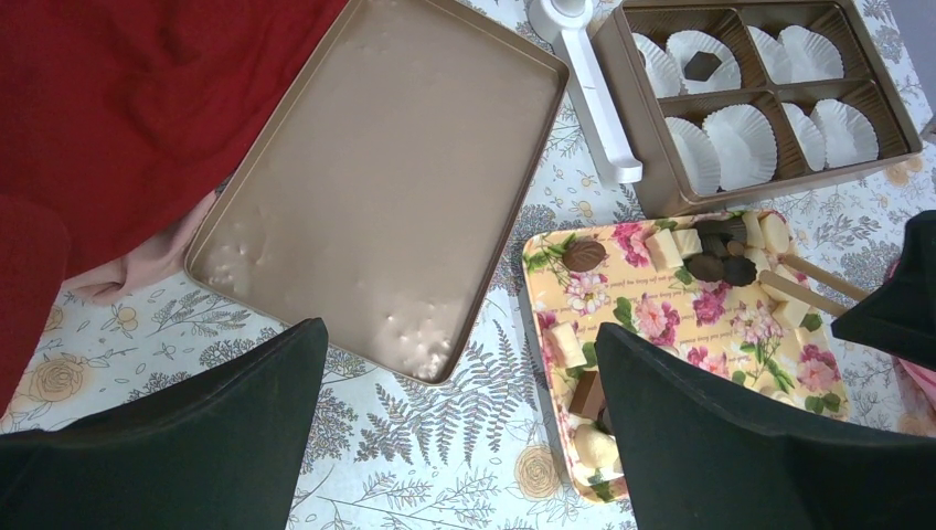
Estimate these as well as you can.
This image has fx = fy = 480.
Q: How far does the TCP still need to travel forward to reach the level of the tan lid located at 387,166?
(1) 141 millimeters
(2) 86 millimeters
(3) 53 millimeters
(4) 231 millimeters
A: 4
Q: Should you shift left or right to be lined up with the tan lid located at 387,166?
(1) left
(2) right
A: 1
